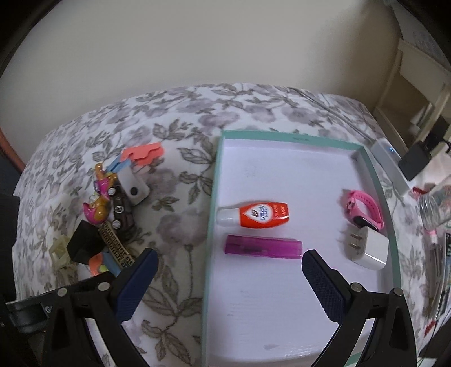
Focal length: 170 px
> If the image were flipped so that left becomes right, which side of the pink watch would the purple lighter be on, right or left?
right
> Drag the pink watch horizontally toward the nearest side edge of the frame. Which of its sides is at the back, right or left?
left
